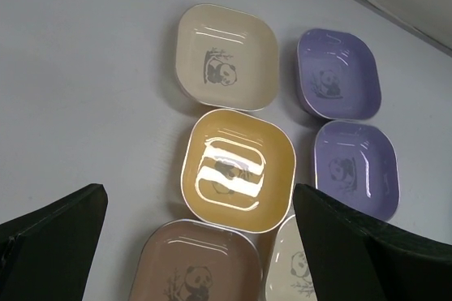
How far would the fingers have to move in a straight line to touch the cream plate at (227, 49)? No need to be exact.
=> It's 13 inches.
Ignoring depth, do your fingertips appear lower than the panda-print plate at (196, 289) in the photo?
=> No.
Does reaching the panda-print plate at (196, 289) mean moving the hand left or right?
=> I'm going with left.
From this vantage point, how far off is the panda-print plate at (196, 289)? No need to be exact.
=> The camera is 15 inches from the panda-print plate at (196, 289).
